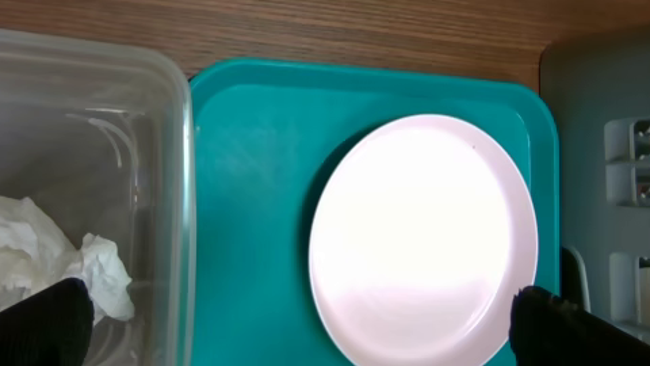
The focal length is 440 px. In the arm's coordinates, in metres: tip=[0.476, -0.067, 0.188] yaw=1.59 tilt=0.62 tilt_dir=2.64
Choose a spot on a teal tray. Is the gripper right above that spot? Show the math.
Teal tray: at (285, 113)
Where the gripper would land: (198, 222)
Offset right in the picture ≈ 0.055 m
Offset up in the picture ≈ 0.072 m
Picture right, in the arm's axes = (cos(yaw), sin(yaw)) = (cos(1.59), sin(1.59)) = (-0.019, 1.000)
Picture up, in the arm's axes = (-sin(yaw), cos(yaw)) = (-1.000, -0.019)
Move = offset right × picture right + offset up × picture up = 0.055 × (-0.019, 1.000) + 0.072 × (-1.000, -0.019) = (-0.073, 0.054) m
Target = tip + move = (0.476, -0.067) + (-0.073, 0.054) = (0.403, -0.013) m
Distance to move = √((-0.073)² + 0.054²) = 0.091 m
Lined up (within 0.02 m)? 0.091 ≥ 0.02, so no
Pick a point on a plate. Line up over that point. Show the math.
Plate: at (424, 247)
Where the gripper would land: (198, 222)
Offset right in the picture ≈ 0.164 m
Offset up in the picture ≈ -0.021 m
Picture right, in the arm's axes = (cos(yaw), sin(yaw)) = (cos(1.59), sin(1.59)) = (-0.019, 1.000)
Picture up, in the arm's axes = (-sin(yaw), cos(yaw)) = (-1.000, -0.019)
Move = offset right × picture right + offset up × picture up = 0.164 × (-0.019, 1.000) + (-0.021) × (-1.000, -0.019) = (0.018, 0.164) m
Target = tip + move = (0.476, -0.067) + (0.018, 0.164) = (0.494, 0.097) m
Distance to move = √(0.018² + 0.164²) = 0.165 m
Lined up already (within 0.02 m)? 0.165 ≥ 0.02, so no
